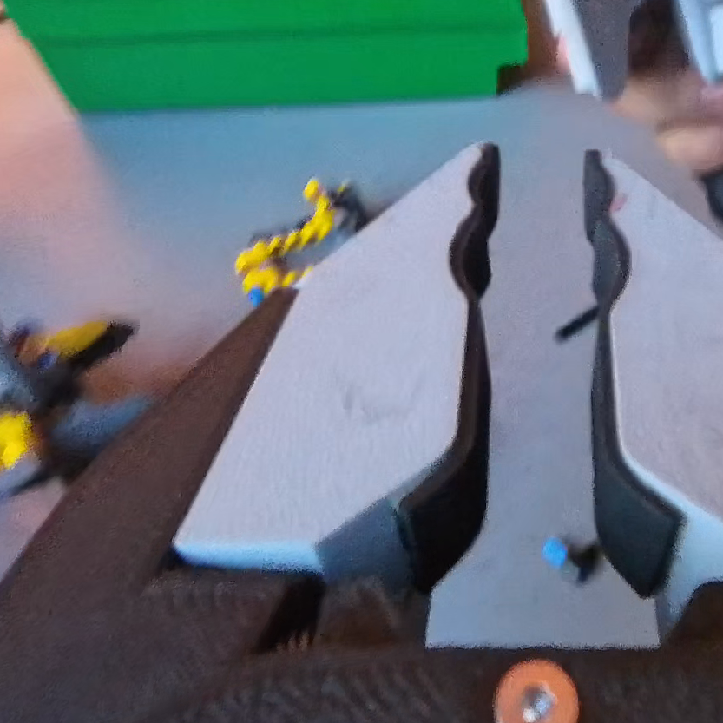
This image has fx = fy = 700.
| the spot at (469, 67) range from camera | 40 cm. |
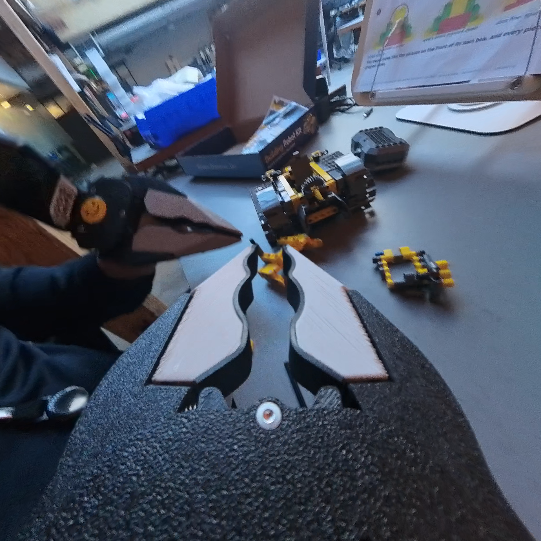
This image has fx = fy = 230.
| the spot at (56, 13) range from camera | 414 cm. |
